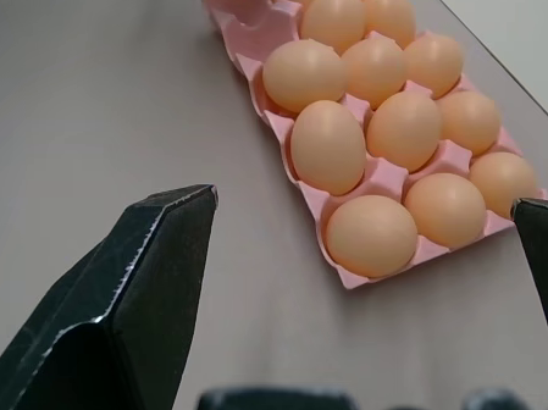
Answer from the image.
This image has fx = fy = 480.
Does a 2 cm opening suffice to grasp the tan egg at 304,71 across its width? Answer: no
